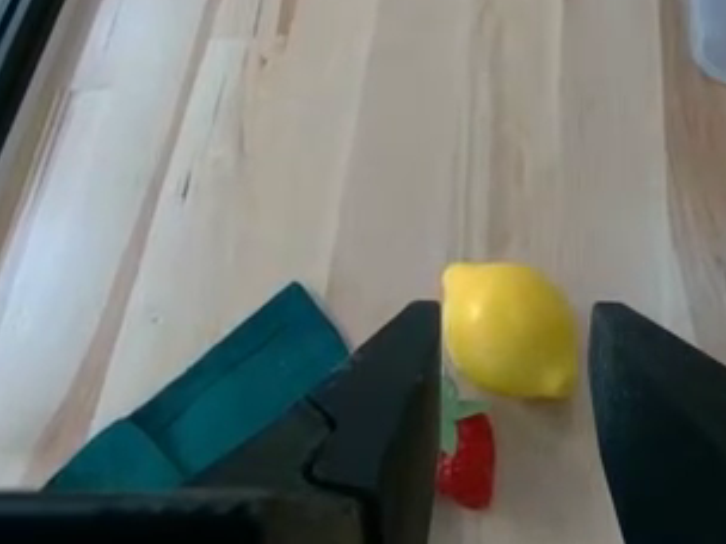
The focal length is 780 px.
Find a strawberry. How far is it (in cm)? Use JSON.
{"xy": [466, 459], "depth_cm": 25.9}
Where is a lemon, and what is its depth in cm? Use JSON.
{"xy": [509, 323], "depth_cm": 26.1}
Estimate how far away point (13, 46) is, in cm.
39.3
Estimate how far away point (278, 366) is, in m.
0.299
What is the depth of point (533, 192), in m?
0.319
